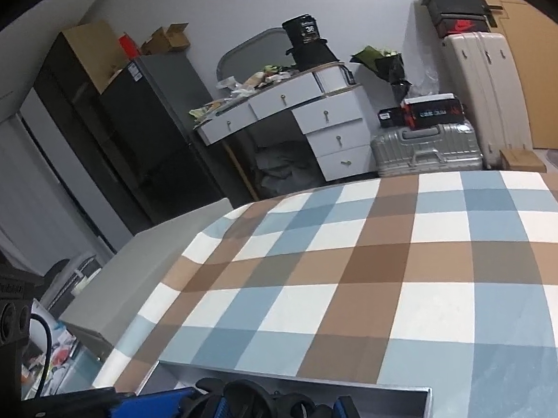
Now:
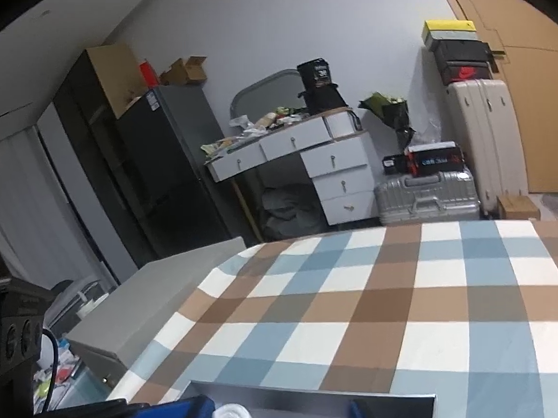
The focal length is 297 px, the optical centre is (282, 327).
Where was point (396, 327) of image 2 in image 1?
[391, 288]
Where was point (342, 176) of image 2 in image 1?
[336, 131]
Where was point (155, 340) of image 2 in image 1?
[139, 314]
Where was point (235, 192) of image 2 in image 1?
[227, 154]
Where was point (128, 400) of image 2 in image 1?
[115, 385]
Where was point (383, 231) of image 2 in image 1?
[377, 182]
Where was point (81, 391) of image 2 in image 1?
[81, 371]
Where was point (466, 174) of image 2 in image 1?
[467, 126]
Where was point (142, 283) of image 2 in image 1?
[129, 255]
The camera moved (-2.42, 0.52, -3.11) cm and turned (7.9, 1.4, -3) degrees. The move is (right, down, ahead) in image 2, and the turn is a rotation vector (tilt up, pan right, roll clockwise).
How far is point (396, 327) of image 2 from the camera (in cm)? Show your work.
Same point in image 1: (391, 288)
Lens distortion: too large to triangulate
Estimated depth ≈ 27.7 cm
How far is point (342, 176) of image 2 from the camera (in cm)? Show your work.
Same point in image 1: (336, 131)
Lens distortion: too large to triangulate
Estimated depth ≈ 139.0 cm
